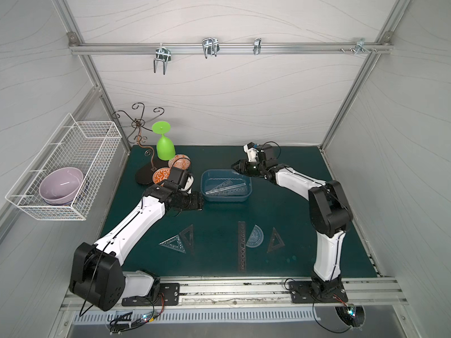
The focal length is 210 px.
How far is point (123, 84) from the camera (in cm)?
94.9
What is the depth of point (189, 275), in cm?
82.5
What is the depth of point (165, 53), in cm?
80.2
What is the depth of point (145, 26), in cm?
78.5
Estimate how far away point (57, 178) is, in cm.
61.9
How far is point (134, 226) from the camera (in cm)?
48.4
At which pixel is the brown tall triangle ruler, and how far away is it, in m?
(187, 234), 0.895 m
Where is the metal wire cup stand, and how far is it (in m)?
(144, 174), 1.074 m
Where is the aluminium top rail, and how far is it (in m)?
(75, 49), 0.786 m
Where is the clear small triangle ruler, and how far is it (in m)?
(174, 242), 0.877 m
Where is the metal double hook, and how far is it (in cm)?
(162, 53), 79.4 cm
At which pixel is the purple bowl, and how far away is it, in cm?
(59, 186), 62.3 cm
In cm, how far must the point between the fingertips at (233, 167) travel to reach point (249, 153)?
10.8
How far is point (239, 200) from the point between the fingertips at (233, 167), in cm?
16.8
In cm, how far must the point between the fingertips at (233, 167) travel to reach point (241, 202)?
18.1
